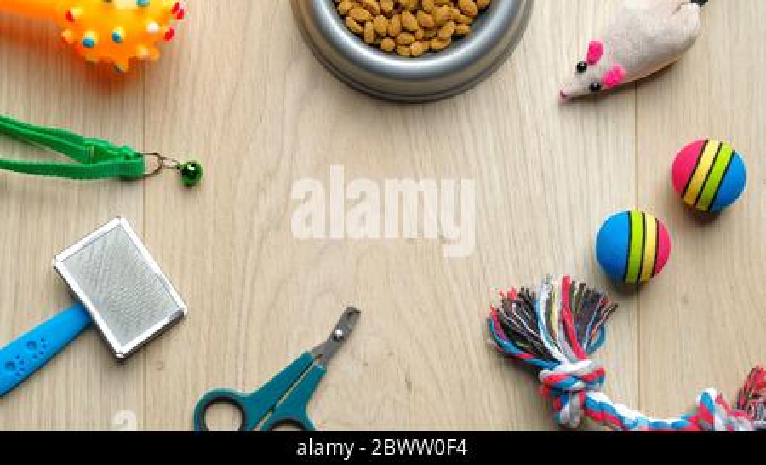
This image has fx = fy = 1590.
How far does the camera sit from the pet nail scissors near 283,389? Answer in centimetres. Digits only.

86.1

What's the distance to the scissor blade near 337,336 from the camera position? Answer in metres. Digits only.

0.863

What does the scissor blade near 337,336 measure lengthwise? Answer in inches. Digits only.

1.4

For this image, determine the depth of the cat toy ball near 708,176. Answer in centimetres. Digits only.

84.4

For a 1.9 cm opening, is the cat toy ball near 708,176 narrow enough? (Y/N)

N

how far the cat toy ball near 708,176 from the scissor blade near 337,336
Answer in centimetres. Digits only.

21.6

